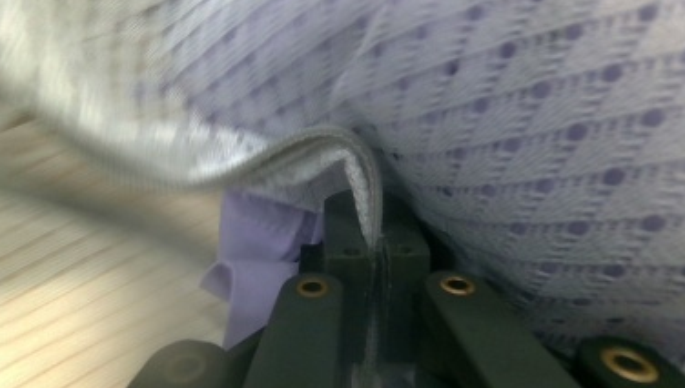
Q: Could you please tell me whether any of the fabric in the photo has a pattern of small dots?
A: Yes, the fabric on the right has rows of small dots.
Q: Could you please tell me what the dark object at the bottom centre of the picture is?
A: A black robot gripper
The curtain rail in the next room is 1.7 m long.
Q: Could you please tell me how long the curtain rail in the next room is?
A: 1.7 m
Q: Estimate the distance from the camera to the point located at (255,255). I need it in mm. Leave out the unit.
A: 120
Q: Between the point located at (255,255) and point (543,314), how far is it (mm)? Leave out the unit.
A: 78
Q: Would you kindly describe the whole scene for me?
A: A close-up view shows a dark gripper with brass-coloured rings holding the edge of a pale, patterned fabric. A plain lilac piece of material is visible beside the gripper, and a light surface with fine lines lies at the left. Part of the picture is blurred.
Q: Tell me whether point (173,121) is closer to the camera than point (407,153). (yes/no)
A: no
